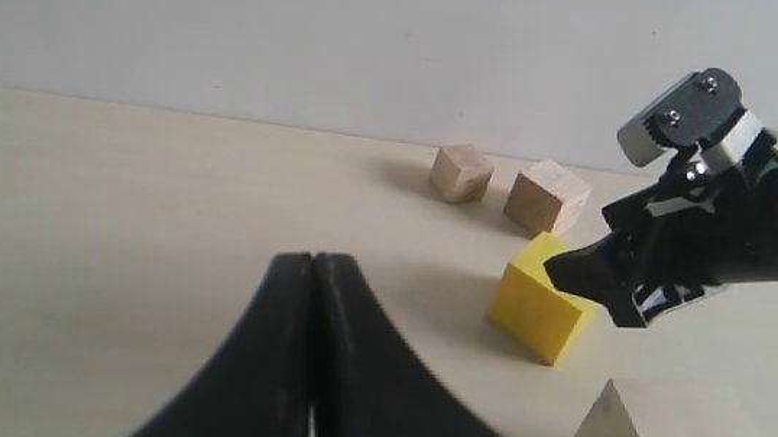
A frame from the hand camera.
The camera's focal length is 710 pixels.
object width the small wood cube at (462, 174) ... 5.7cm
distance camera to the yellow cube at (544, 316) ... 52.1cm
the small wood cube at (462, 174) observed depth ... 66.2cm
